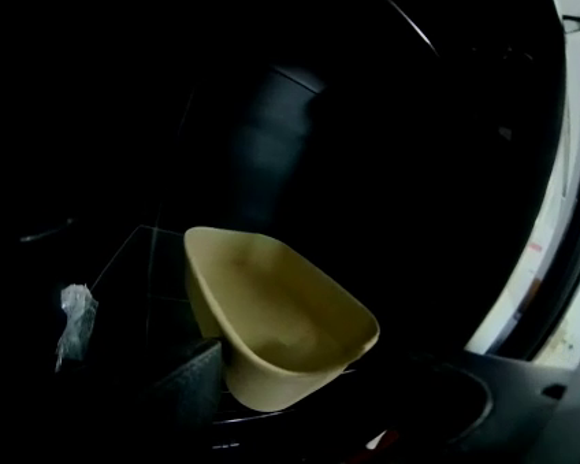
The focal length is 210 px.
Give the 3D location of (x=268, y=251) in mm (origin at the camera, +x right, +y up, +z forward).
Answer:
(-18, -16, 176)

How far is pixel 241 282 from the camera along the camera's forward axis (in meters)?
0.157

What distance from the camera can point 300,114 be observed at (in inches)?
9.45

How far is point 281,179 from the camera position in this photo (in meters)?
0.269

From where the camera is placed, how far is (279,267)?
17.0cm

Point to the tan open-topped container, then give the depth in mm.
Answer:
[279, 322], 138 mm

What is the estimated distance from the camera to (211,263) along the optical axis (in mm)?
158

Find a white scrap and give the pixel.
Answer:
(74, 322)

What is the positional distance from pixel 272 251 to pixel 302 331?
0.071 m

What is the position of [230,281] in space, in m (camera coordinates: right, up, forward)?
(-0.046, -0.038, 0.154)

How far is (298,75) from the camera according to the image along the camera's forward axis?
0.718 ft

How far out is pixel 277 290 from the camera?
0.523ft

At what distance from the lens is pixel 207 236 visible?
153 millimetres
